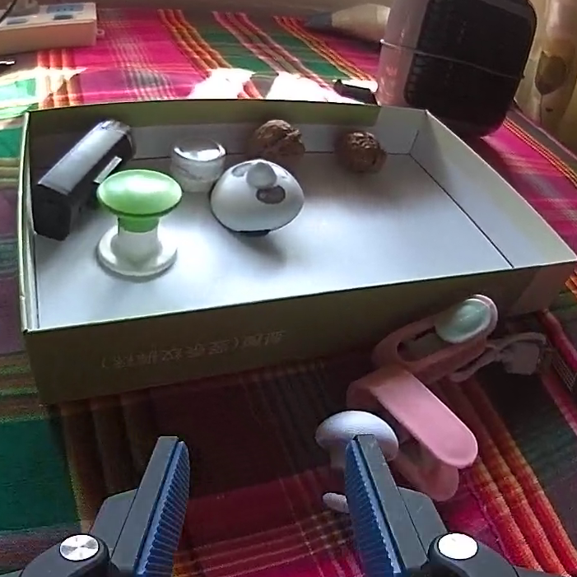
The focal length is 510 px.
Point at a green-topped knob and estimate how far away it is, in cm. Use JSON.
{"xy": [140, 197], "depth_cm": 18.0}
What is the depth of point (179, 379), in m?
0.163
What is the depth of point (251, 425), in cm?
16.4
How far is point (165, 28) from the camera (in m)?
0.430
